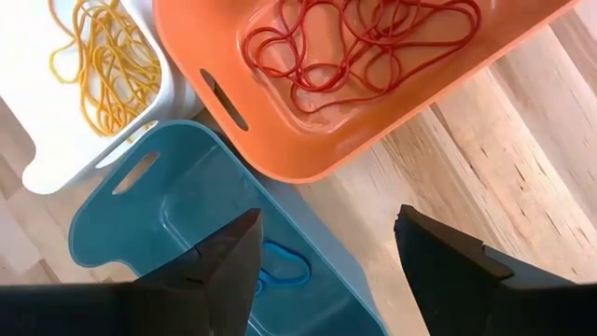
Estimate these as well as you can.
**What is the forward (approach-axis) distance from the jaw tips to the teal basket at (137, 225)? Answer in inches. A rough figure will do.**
5 in forward.

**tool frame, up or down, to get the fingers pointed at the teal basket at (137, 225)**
Move the gripper down.

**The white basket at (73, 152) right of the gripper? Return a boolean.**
False

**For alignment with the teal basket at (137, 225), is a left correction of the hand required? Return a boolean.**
True

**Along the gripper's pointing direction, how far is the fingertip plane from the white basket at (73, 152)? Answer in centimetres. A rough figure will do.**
The white basket at (73, 152): 14 cm.

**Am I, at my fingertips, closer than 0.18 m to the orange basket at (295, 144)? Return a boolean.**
True

